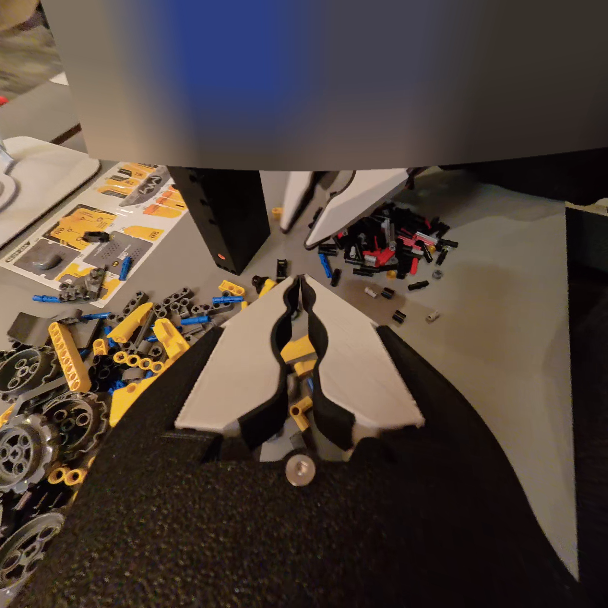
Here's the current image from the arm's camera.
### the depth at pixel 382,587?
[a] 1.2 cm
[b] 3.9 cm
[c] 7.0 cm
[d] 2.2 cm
b

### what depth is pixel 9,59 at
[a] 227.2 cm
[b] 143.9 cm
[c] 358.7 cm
a

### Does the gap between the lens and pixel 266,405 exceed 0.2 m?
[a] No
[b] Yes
a

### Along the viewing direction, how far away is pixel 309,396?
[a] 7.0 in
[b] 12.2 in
a

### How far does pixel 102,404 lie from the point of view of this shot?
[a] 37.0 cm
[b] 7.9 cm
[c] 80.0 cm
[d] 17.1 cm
d

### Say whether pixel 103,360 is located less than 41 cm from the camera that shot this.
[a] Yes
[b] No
a

